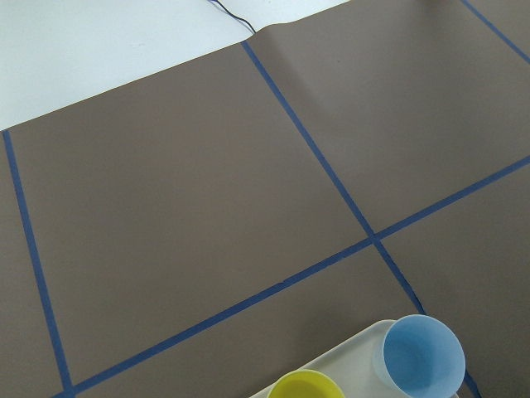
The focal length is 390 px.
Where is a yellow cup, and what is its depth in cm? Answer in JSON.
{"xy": [304, 383], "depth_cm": 38.4}
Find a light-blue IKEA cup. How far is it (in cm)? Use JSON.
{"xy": [418, 356], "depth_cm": 42.7}
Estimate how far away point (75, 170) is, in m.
0.547
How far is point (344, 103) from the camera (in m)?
0.591
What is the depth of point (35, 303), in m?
0.468
